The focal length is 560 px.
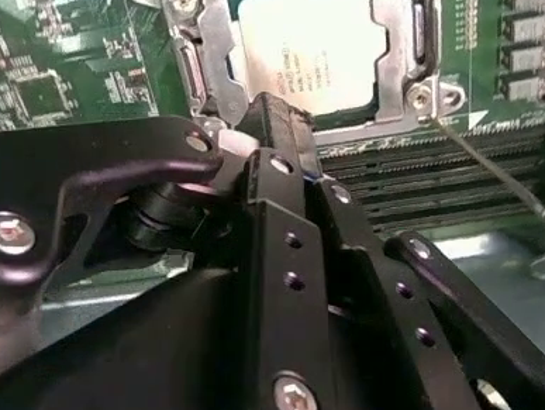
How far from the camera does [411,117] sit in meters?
0.199

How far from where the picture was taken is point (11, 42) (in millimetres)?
178

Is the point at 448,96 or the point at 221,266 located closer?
the point at 221,266

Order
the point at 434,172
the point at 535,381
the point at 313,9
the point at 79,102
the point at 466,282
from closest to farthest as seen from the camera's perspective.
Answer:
the point at 535,381 < the point at 466,282 < the point at 313,9 < the point at 79,102 < the point at 434,172

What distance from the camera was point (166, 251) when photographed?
0.111 metres

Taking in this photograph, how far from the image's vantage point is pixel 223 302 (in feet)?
0.273

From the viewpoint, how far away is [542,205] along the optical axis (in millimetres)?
218

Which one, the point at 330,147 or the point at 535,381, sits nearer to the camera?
the point at 535,381

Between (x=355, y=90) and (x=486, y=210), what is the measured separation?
8.0 centimetres

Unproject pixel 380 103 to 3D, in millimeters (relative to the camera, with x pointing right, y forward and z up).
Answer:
(36, 189, 34)

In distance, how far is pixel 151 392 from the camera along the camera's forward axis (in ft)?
0.212

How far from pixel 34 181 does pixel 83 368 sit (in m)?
0.030

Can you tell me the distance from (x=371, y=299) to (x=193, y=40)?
114 millimetres

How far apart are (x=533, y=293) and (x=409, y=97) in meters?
0.088

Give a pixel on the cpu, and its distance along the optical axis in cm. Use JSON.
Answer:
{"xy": [306, 47], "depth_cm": 17.5}

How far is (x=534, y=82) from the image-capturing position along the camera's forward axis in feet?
0.617

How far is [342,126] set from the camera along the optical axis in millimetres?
195

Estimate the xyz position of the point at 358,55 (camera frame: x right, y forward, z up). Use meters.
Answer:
(0.028, 0.178, 0.048)
